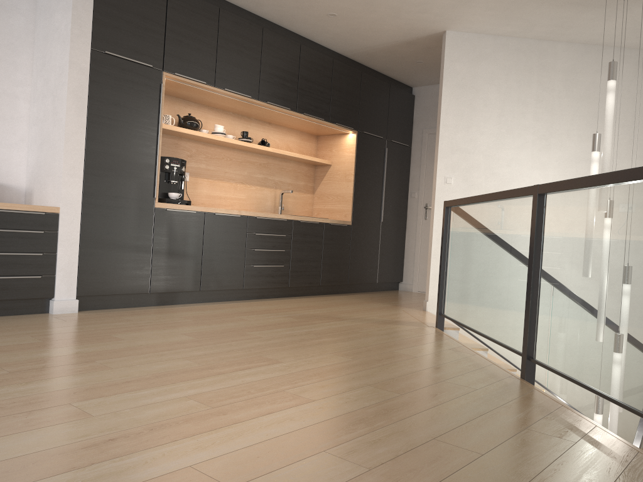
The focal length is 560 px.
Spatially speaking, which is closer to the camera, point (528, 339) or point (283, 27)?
point (528, 339)

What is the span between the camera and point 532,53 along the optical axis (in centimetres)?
540

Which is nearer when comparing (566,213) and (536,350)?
(566,213)

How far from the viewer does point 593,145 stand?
4299mm

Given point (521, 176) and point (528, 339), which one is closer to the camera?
point (528, 339)

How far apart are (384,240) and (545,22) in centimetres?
305

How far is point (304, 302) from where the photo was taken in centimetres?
543

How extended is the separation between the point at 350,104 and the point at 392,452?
5072mm

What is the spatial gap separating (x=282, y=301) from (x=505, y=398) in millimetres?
3165

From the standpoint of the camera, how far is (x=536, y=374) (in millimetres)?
4469

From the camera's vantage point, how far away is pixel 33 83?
13.9 ft

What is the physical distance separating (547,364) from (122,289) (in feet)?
10.1

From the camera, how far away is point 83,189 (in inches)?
158

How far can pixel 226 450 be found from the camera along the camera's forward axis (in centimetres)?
170

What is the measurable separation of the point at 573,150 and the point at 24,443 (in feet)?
17.3

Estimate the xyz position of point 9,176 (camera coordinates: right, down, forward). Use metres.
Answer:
(-2.34, -0.48, 4.18)

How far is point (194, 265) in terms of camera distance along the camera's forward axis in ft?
15.7

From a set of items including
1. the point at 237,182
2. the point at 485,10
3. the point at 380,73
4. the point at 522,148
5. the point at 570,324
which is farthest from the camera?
the point at 380,73

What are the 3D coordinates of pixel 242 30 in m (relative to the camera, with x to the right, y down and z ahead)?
(-0.72, -1.91, 5.05)

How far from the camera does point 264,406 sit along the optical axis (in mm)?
2150

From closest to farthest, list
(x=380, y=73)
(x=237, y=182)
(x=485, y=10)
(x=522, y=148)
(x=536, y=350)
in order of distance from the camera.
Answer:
(x=536, y=350) < (x=485, y=10) < (x=522, y=148) < (x=237, y=182) < (x=380, y=73)

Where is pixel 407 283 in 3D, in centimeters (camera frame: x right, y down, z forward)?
(113, 57, 735)

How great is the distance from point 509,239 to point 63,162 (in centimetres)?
301
